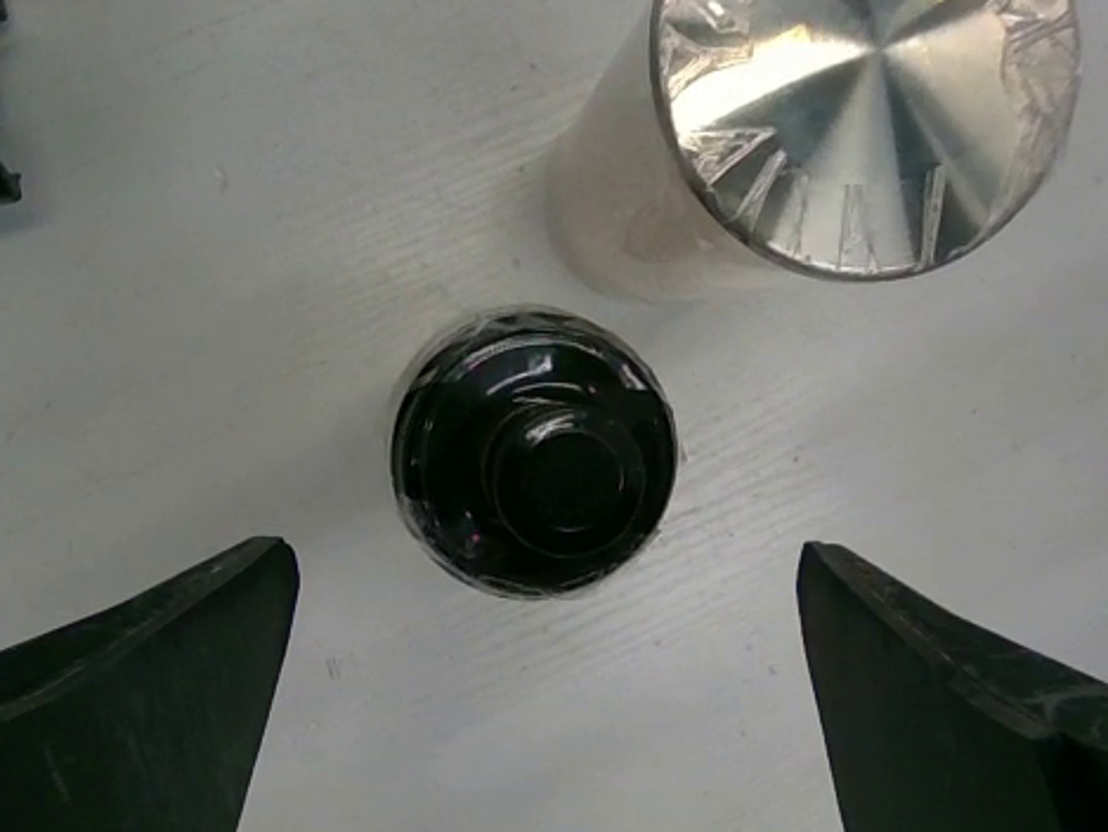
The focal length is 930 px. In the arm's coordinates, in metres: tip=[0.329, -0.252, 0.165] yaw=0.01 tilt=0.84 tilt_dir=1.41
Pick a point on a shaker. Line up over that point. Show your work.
Shaker: pixel (535, 450)
Going straight down, the gripper lands at: (541, 562)
Error right in the picture ~ -0.002 m
Error up in the picture ~ 0.018 m
Picture right, in the arm's axes = (cos(yaw), sin(yaw)) = (cos(0.01), sin(0.01)) = (1.000, 0.010)
Picture up, in the arm's axes = (-sin(yaw), cos(yaw)) = (-0.010, 1.000)
Move = error right * picture right + error up * picture up = -0.002 * (1.000, 0.010) + 0.018 * (-0.010, 1.000) = (-0.002, 0.018) m
Target = tip + move = (0.329, -0.252) + (-0.002, 0.018) = (0.327, -0.234) m
Distance to move = sqrt((-0.002)**2 + 0.018**2) = 0.018 m
Lined up already (within 0.02 m)? 0.018 < 0.02, so yes
